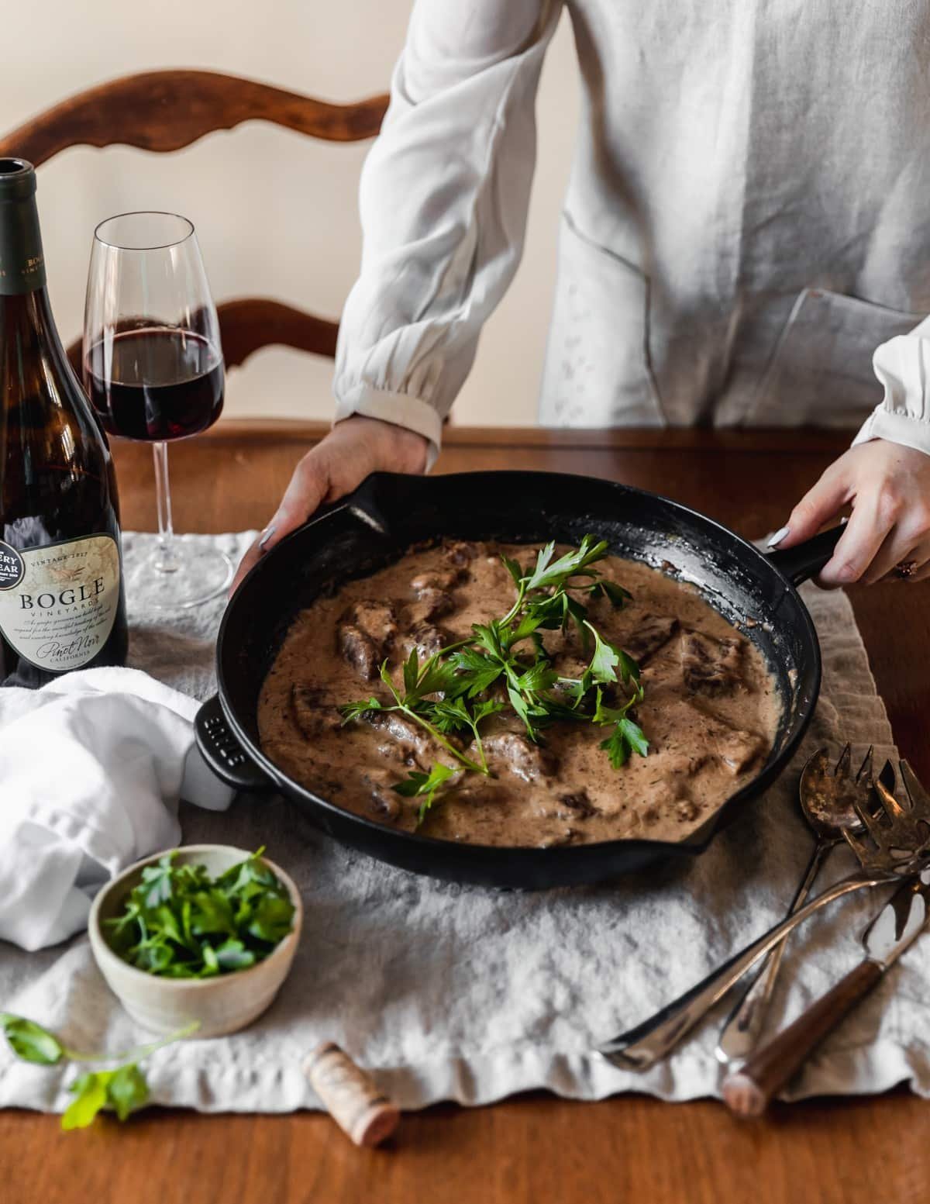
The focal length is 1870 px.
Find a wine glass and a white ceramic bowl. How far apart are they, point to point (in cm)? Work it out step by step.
Wine glass: pixel (156, 379), depth ~ 100.7 cm
White ceramic bowl: pixel (191, 994), depth ~ 76.1 cm
Gap across the image ~ 28.5 cm
Depth gap = 100.7 - 76.1 = 24.6 cm
Distance = sqrt(gap across the image**2 + depth gap**2) = sqrt(28.5**2 + 24.6**2) = 37.6 cm
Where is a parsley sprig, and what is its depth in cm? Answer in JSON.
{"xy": [518, 672], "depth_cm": 93.4}
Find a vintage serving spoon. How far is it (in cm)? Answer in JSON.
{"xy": [828, 831], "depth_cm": 88.3}
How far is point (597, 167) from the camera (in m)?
1.245
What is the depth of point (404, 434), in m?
1.117
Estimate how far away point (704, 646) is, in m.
0.972
